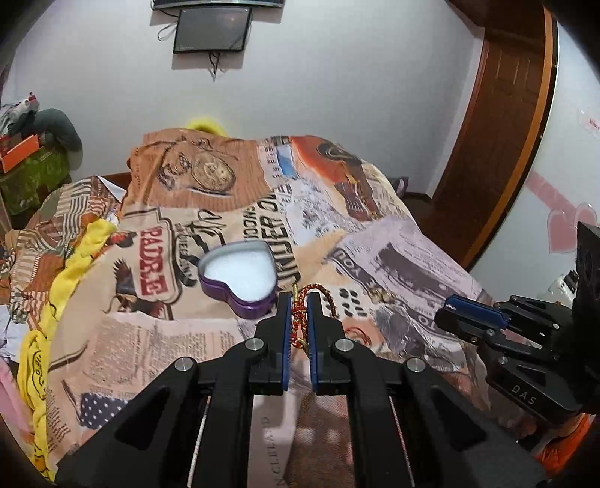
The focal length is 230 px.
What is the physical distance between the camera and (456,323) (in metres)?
0.132

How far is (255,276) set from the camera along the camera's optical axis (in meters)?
0.271

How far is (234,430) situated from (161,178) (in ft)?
1.822

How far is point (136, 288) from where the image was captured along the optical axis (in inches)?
9.26

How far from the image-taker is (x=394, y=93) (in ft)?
4.340

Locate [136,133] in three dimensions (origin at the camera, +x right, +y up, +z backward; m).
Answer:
(-1.006, 0.664, -1.028)

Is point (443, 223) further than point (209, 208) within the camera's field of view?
Yes

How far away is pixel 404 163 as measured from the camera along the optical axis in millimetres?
1784

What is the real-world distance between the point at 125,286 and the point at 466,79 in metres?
2.551

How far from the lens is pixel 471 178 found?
1.535m

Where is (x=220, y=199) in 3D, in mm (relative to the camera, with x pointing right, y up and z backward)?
(-194, 103, -529)

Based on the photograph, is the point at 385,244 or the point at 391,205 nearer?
the point at 385,244

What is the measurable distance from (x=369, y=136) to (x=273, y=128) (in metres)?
0.720

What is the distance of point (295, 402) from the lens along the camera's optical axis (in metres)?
0.146

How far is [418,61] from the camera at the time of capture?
3.785ft

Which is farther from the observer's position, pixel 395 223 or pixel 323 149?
pixel 323 149

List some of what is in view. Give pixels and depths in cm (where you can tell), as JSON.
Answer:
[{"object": "wooden door", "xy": [498, 124]}, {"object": "purple heart-shaped tin", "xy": [240, 273], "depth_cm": 27.2}, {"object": "red-and-gold braided bangle", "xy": [300, 315]}, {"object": "yellow cloth", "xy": [75, 270]}]

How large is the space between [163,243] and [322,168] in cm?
54.0
